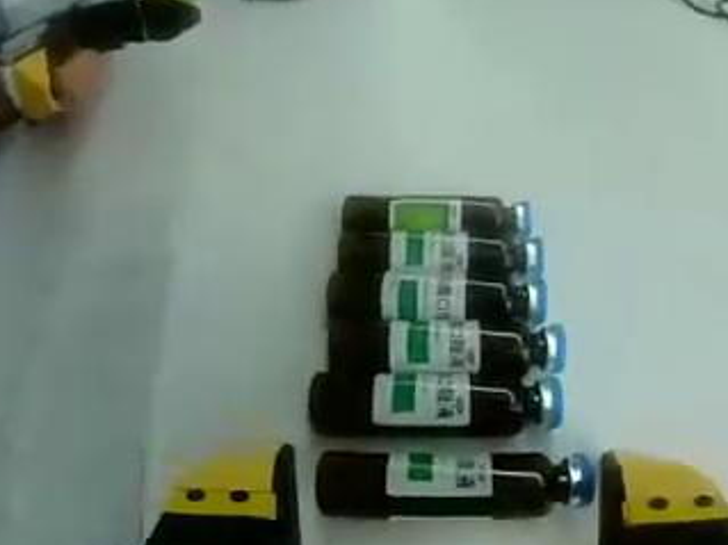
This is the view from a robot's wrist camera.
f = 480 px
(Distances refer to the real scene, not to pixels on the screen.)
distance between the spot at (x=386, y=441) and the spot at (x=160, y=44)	39.3 cm
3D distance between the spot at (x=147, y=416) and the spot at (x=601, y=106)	26.1 cm
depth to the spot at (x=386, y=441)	13.0 cm
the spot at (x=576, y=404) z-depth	13.1 cm
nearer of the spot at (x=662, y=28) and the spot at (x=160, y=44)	the spot at (x=662, y=28)
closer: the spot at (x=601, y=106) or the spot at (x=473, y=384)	the spot at (x=473, y=384)
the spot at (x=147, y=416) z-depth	14.7 cm
